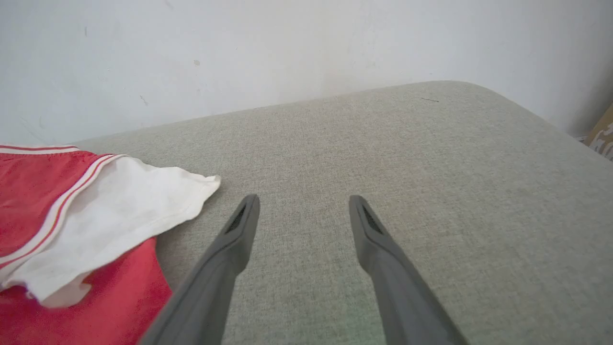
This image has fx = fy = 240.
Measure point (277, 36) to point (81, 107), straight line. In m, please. 0.395 m
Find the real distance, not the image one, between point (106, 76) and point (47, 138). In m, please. 0.218 m
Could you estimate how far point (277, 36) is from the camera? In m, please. 0.391 m
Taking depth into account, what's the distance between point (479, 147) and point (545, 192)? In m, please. 0.066 m
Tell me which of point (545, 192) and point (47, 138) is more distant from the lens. point (47, 138)
